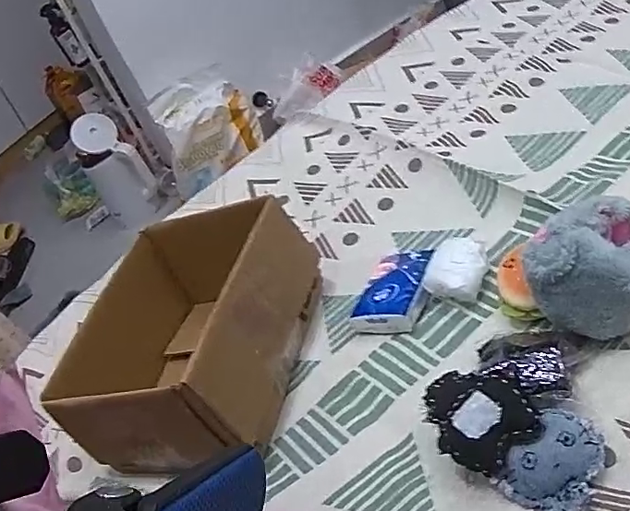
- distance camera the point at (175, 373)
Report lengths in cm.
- Approx. 59.5 centimetres.
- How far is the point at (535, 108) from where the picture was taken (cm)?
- Approx. 64.3 centimetres.
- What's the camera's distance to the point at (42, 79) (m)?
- Approx. 2.546 metres.
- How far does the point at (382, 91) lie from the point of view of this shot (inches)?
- Approx. 31.6 inches.
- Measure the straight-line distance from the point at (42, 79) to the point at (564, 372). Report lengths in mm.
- Approx. 2618 millimetres.
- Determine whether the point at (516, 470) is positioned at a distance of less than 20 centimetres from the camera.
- No.
